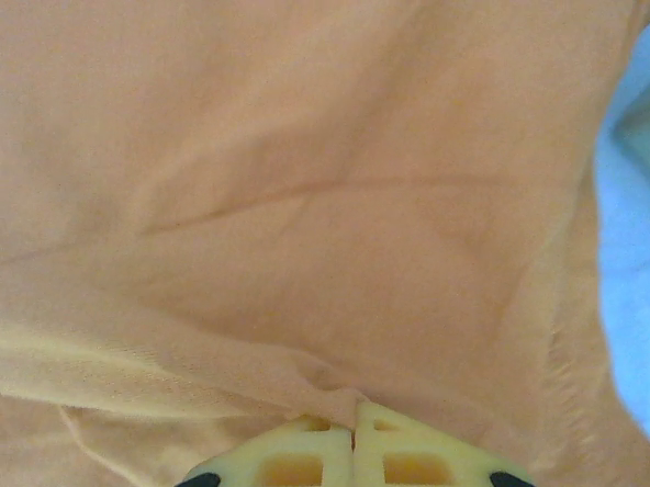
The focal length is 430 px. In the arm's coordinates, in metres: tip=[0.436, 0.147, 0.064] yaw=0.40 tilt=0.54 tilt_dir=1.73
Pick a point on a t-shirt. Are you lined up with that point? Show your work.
T-shirt: pixel (329, 165)
Going straight down, the gripper lands at: (336, 391)
Error right in the picture ≈ 0.000 m
Error up in the picture ≈ 0.070 m
Picture right, in the arm's axes = (cos(yaw), sin(yaw)) = (cos(0.40), sin(0.40)) = (0.921, 0.389)
Picture up, in the arm's axes = (-sin(yaw), cos(yaw)) = (-0.389, 0.921)
Move = error right × picture right + error up × picture up = 0.000 × (0.921, 0.389) + 0.070 × (-0.389, 0.921) = (-0.027, 0.064) m
Target = tip + move = (0.436, 0.147) + (-0.027, 0.064) = (0.409, 0.211) m
Length of the move = √((-0.027)² + 0.064²) = 0.069 m
Lined up (within 0.02 m)? 0.069 ≥ 0.02, so no
